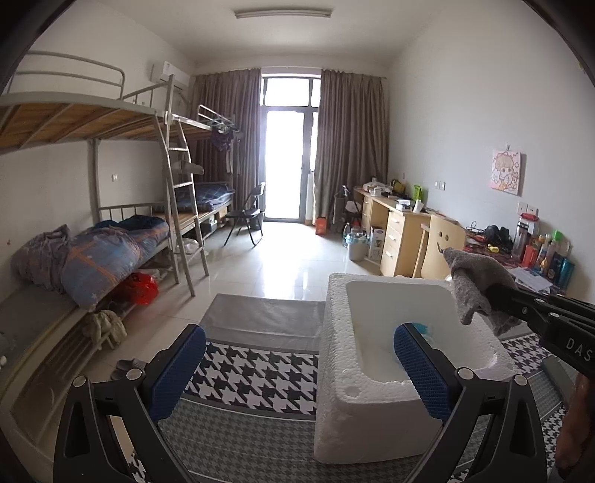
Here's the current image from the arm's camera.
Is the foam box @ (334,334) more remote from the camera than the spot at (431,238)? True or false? False
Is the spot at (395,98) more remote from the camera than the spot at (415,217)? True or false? True
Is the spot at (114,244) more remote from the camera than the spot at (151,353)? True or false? False
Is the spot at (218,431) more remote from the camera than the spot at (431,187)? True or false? False
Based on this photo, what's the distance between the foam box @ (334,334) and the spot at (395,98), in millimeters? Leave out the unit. 3849
